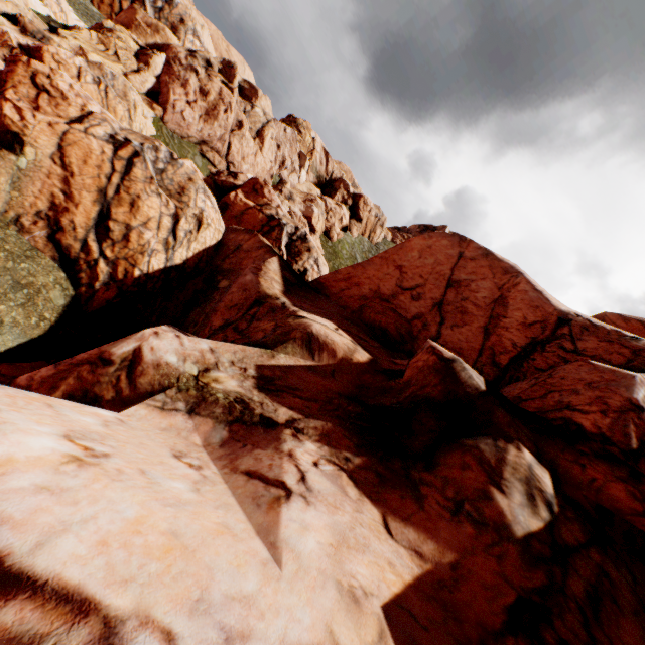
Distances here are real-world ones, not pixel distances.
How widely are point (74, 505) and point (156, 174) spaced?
19097mm

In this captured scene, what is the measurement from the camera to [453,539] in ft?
20.7

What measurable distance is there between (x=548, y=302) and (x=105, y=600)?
2096 cm

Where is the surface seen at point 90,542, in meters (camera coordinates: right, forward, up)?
(-2.34, 3.25, -2.22)

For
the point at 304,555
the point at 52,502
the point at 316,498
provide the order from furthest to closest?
the point at 316,498 > the point at 304,555 > the point at 52,502

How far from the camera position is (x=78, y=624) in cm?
261

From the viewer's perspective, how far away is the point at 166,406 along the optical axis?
8.02 m

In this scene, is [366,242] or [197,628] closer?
[197,628]

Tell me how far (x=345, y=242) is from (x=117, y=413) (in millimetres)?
45775

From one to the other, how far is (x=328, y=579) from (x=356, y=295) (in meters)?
20.5

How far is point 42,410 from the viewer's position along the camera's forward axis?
16.7 ft

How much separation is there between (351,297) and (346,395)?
1329 centimetres

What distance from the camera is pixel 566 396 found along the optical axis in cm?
1120

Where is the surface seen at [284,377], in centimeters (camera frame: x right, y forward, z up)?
(-130, 1107, -189)

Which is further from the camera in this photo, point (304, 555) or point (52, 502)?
point (304, 555)

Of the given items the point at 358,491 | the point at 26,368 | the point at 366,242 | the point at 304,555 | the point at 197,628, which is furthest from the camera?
the point at 366,242

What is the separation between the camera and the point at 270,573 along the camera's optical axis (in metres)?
4.09

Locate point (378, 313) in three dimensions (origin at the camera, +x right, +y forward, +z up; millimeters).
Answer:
(3886, 22406, 595)

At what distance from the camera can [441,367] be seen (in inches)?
435

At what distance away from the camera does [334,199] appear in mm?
52875

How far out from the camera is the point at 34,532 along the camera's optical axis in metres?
3.07

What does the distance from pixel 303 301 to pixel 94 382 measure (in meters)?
11.1

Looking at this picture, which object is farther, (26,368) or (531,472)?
(26,368)
